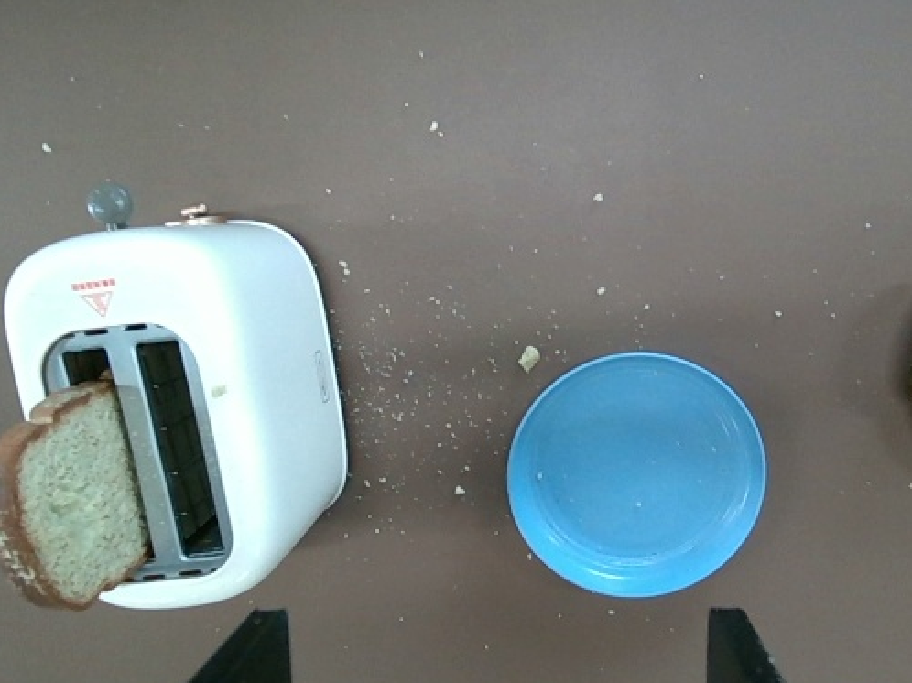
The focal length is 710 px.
> lateral/vertical alignment correction for the white toaster
left by 156 mm, then up by 33 mm
> Is the tool tip left of the blue plate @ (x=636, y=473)?
yes
> What forward distance along the gripper's pointing direction separates the fingertips from the blue plate?
393 mm
> How far is it, along the gripper's heading, from the fingertips to the white toaster?
258 mm
